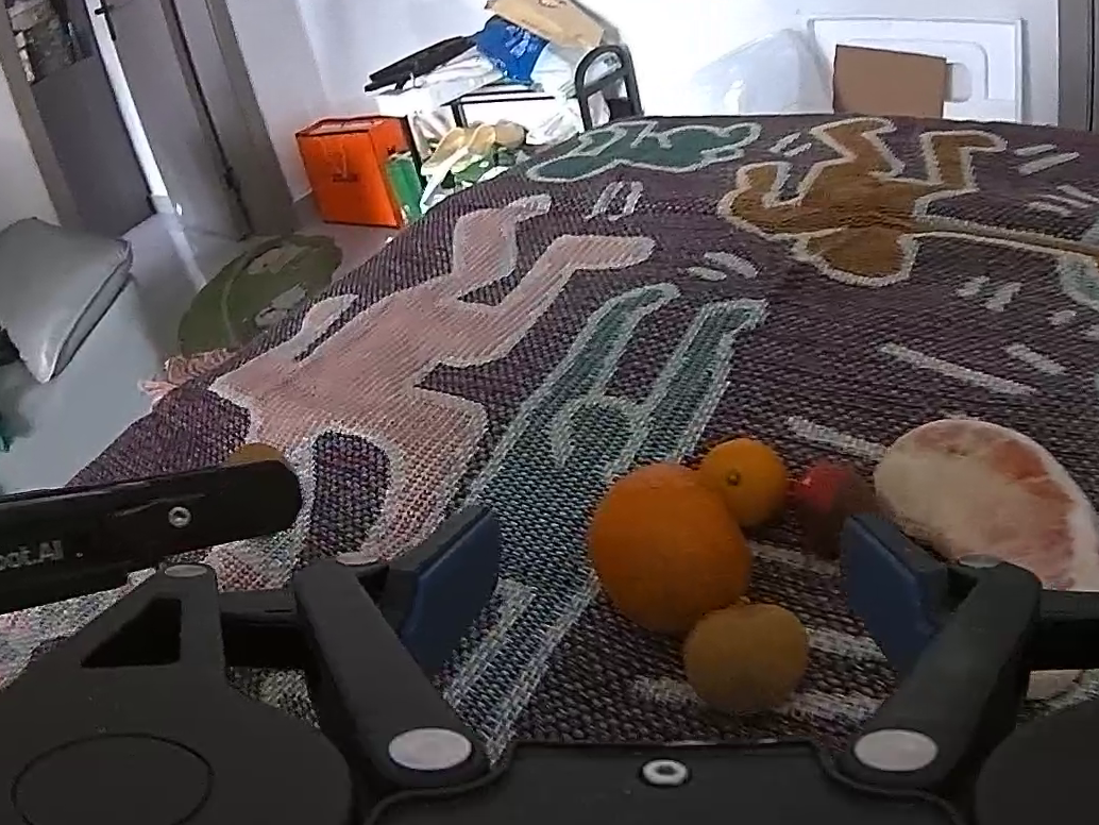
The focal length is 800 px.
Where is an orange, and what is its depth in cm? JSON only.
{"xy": [670, 552], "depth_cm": 17.5}
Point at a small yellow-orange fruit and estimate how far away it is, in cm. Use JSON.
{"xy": [746, 658], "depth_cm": 16.0}
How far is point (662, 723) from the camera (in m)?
0.168
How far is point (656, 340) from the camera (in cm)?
29.4
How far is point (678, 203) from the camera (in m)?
0.394
